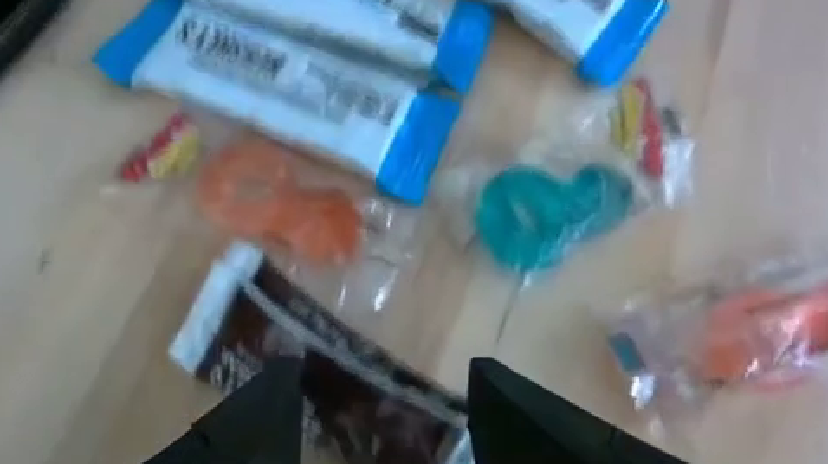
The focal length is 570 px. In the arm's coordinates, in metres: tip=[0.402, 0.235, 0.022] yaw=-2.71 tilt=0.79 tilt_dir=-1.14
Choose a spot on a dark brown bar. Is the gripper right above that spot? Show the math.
Dark brown bar: at (333, 400)
Where the gripper would land: (398, 399)
Error right in the picture ≈ -0.013 m
Error up in the picture ≈ 0.000 m
Picture right, in the arm's axes = (cos(yaw), sin(yaw)) = (cos(-2.71), sin(-2.71)) = (-0.908, -0.418)
Picture up, in the arm's axes = (-sin(yaw), cos(yaw)) = (0.418, -0.908)
Move = error right · picture right + error up · picture up = -0.013 · (-0.908, -0.418) + 0.000 · (0.418, -0.908) = (0.012, 0.005) m
Target = tip + move = (0.402, 0.235) + (0.012, 0.005) = (0.414, 0.240) m
Length of the move = √(0.012² + 0.005²) = 0.013 m
Lined up (within 0.02 m)? 0.013 < 0.02, so yes
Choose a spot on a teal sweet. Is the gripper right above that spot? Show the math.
Teal sweet: at (548, 206)
Where the gripper would land: (398, 399)
Error right in the picture ≈ 0.038 m
Error up in the picture ≈ 0.047 m
Picture right, in the arm's axes = (cos(yaw), sin(yaw)) = (cos(-2.71), sin(-2.71)) = (-0.908, -0.418)
Picture up, in the arm's axes = (-sin(yaw), cos(yaw)) = (0.418, -0.908)
Move = error right · picture right + error up · picture up = 0.038 · (-0.908, -0.418) + 0.047 · (0.418, -0.908) = (-0.015, -0.059) m
Target = tip + move = (0.402, 0.235) + (-0.015, -0.059) = (0.387, 0.176) m
Length of the move = √((-0.015)² + (-0.059)²) = 0.061 m
Lined up (within 0.02 m)? 0.061 ≥ 0.02, so no
